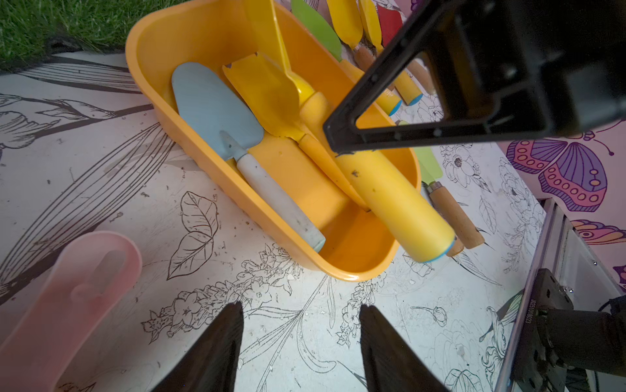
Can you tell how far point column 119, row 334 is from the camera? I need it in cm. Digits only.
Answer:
14.3
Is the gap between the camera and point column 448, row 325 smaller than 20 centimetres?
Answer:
Nope.
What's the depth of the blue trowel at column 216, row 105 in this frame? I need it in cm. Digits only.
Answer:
19.5
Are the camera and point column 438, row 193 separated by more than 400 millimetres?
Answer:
Nope.
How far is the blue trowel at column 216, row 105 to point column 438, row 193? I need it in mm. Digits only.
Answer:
289
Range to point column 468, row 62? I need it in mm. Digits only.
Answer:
69
